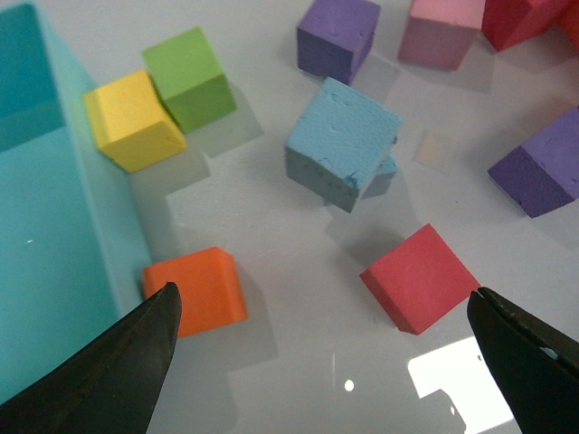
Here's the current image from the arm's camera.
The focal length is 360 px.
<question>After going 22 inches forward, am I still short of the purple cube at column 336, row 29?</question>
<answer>No.</answer>
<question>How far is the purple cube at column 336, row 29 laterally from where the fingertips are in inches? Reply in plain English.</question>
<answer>The left/right displacement of the purple cube at column 336, row 29 relative to the tool tip is 1.4 inches right.</answer>
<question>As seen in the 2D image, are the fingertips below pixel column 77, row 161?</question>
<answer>Yes.</answer>
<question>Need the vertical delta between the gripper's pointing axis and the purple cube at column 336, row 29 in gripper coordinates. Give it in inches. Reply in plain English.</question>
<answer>Viewed through the wrist-mounted camera, the purple cube at column 336, row 29 is displaced vertically from the gripper's boresight by 2.3 inches up.</answer>
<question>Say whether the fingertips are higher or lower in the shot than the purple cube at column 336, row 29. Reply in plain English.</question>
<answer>In the shot, the fingertips appear lower than the purple cube at column 336, row 29.</answer>
